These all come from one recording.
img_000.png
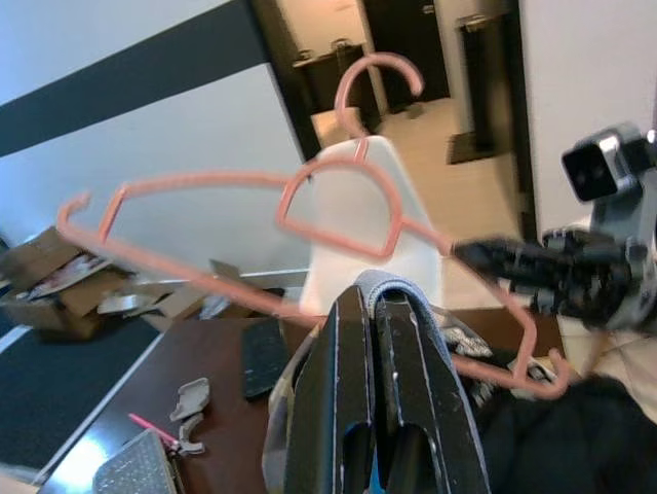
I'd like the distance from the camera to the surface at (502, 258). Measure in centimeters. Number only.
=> 27.0
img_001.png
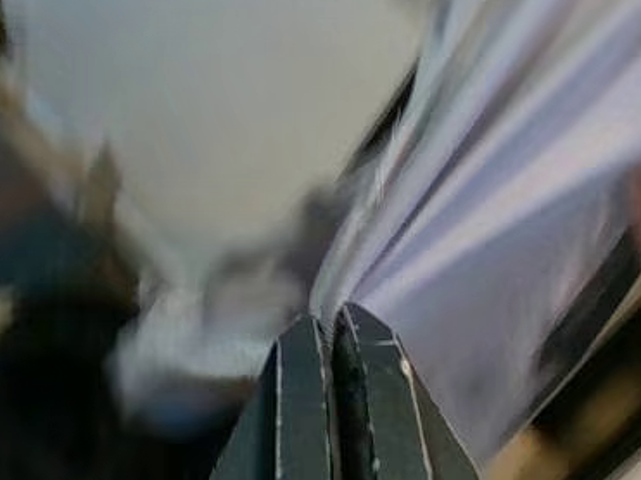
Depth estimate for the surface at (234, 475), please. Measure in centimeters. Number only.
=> 7.3
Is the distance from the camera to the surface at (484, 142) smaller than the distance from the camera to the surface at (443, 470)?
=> No
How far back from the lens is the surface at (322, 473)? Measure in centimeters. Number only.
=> 7.3
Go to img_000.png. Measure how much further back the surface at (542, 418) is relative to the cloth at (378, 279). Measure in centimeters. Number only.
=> 25.7
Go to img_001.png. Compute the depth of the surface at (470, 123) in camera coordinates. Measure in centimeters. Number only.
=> 12.6
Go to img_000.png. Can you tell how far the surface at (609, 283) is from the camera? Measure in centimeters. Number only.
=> 24.6
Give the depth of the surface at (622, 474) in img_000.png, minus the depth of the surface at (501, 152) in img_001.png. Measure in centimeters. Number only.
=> 20.4
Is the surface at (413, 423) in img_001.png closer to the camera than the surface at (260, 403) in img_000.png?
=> Yes
